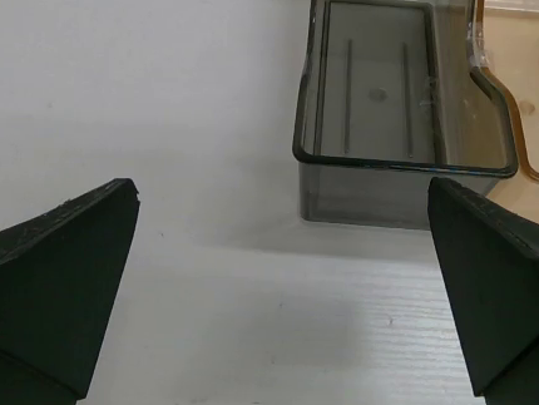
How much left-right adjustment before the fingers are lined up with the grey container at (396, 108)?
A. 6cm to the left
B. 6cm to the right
B
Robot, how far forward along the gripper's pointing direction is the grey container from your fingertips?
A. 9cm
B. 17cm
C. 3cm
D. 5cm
A
